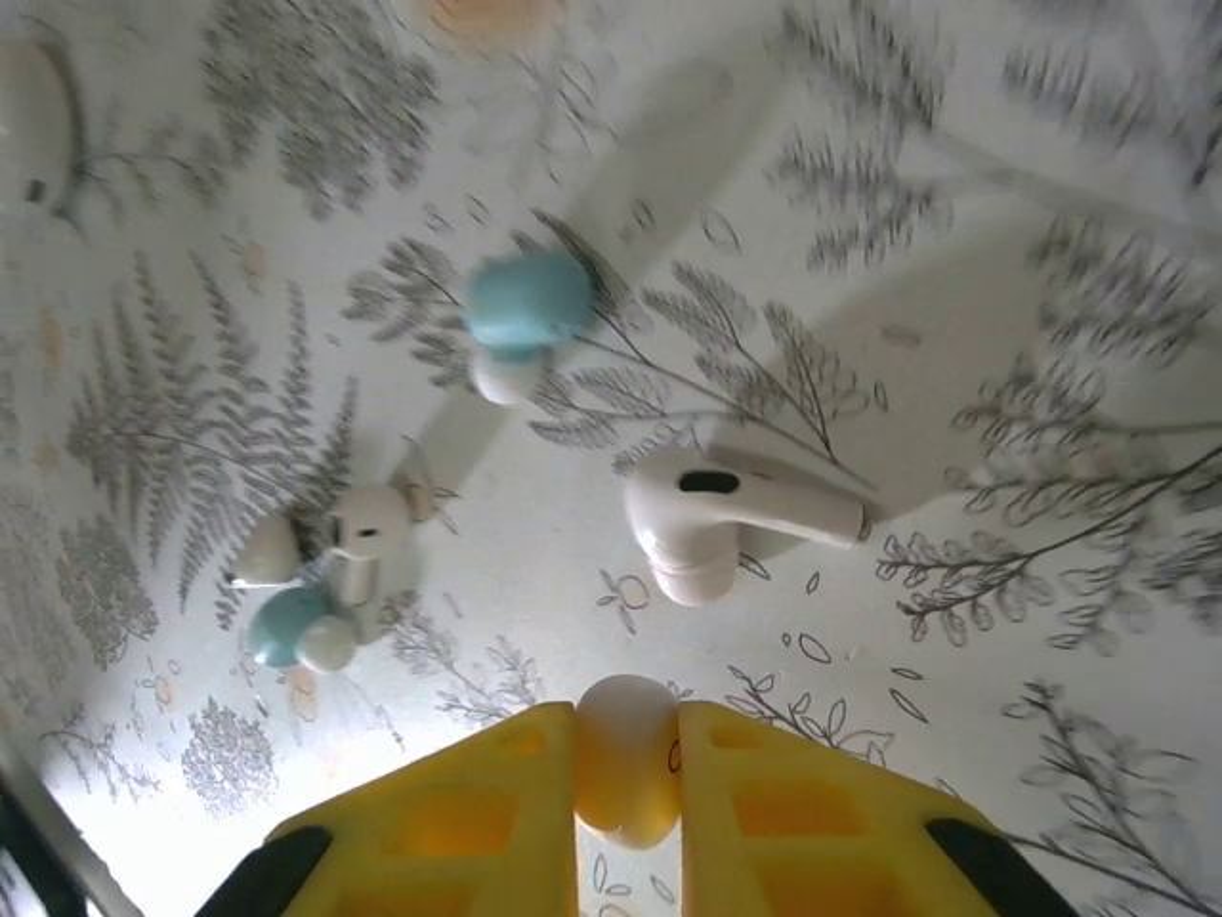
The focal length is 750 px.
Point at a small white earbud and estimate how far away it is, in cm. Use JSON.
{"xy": [625, 742], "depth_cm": 8.6}
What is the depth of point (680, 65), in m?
0.105
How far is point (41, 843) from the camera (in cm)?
32.1
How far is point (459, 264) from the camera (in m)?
0.135
